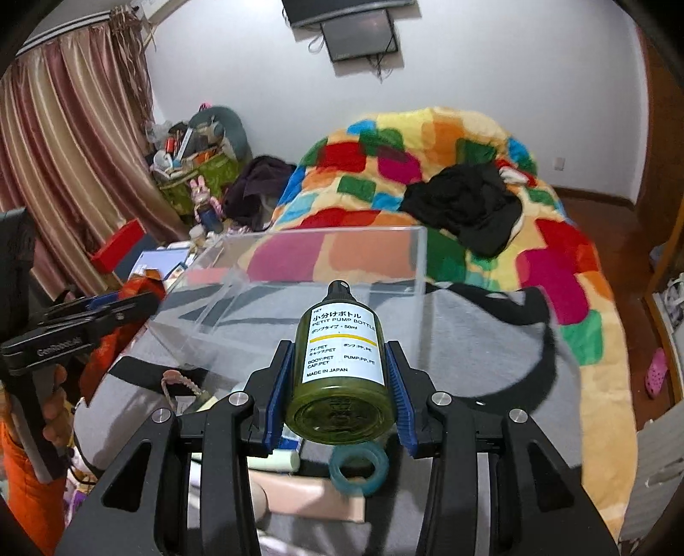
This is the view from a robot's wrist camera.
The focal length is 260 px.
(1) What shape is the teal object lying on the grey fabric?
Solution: A ring
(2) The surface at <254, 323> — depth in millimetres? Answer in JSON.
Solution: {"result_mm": 294}
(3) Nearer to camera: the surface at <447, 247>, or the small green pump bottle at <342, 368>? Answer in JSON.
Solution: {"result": "small green pump bottle at <342, 368>"}
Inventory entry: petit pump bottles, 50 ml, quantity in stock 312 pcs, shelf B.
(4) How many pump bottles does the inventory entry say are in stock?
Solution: 312 pcs
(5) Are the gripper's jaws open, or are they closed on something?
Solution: The jaws are closed around a small bottle.
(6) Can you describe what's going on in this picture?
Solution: A gripper holds a small green bottle with a white label above a bed, with a clear plastic bin, a colourful patchwork-patterned cover and assorted items around it.
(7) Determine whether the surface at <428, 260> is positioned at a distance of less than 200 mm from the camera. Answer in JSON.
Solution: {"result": false}
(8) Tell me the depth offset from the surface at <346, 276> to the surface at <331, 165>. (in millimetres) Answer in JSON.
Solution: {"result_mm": 441}
